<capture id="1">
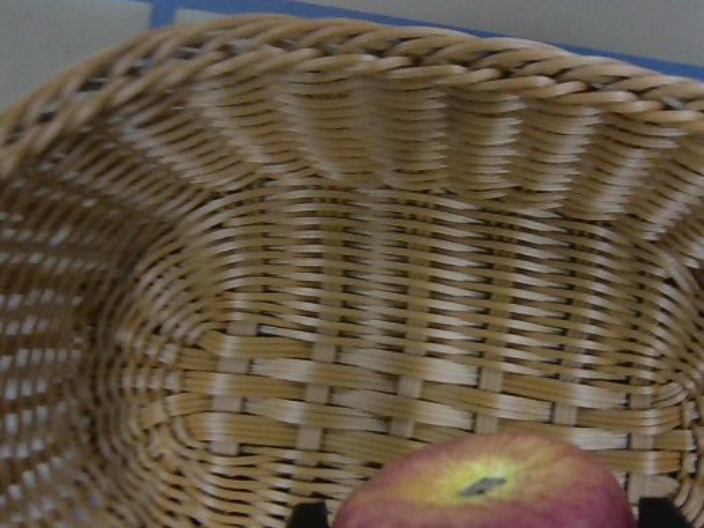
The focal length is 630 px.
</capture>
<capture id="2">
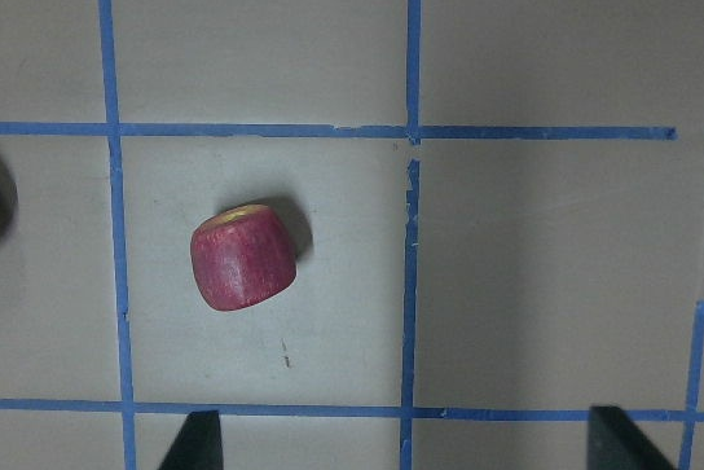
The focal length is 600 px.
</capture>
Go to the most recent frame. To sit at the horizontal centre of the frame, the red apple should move right.
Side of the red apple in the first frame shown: right.
